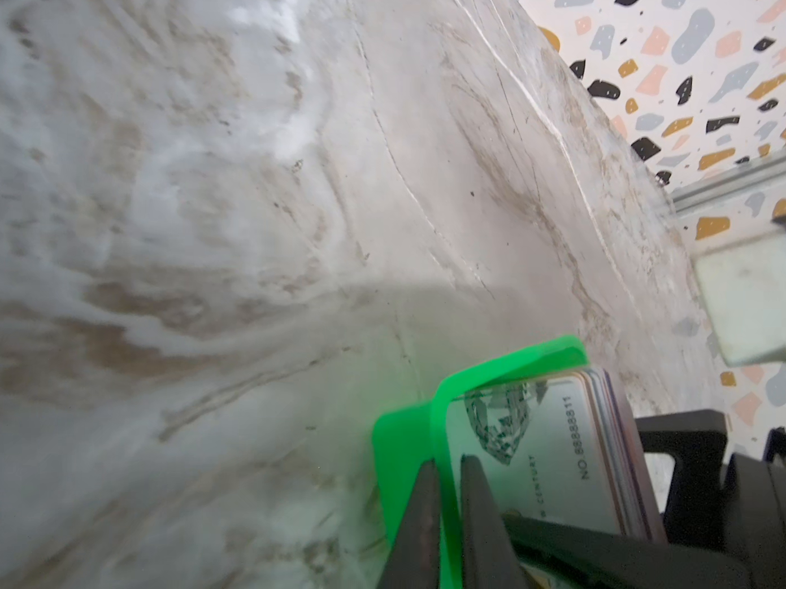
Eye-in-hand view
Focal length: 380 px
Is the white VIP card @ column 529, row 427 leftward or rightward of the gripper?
Right
